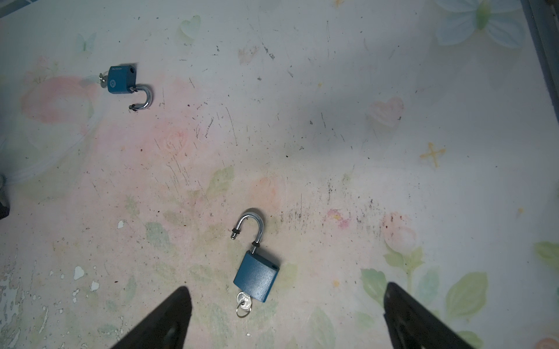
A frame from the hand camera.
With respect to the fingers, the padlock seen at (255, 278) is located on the left.
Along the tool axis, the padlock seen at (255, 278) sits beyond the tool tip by 9.7 centimeters.
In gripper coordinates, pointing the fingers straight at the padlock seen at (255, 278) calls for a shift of 3.2 centimeters left and 10.9 centimeters down.
